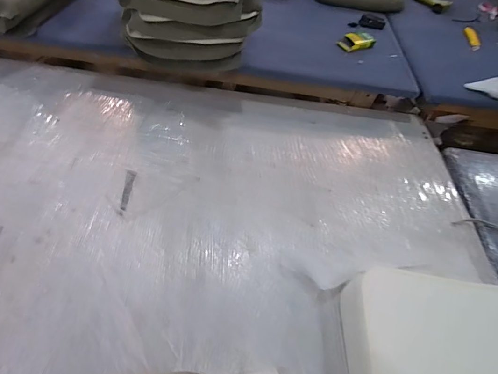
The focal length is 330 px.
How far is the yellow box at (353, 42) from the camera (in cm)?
138.3
